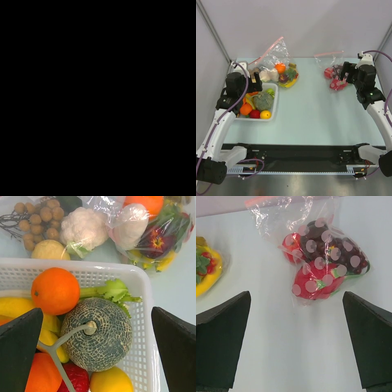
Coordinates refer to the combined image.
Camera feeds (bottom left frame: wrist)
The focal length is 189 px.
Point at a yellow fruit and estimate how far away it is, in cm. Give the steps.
Position in the image: (49, 249)
Opposite edges: (34, 248), (65, 250)
Apparent size = √((65 - 34)² + (250 - 248)²) = 31 px
Real size ≈ 6.0 cm
Depth = focal length · real size / apparent size = 189 · 6.0 / 31 = 36.6 cm
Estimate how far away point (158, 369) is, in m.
0.291
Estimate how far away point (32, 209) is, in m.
0.391
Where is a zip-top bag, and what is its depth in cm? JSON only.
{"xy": [39, 217], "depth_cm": 37.9}
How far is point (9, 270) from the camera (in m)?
0.317
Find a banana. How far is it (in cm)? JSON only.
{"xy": [165, 262], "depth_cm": 38.6}
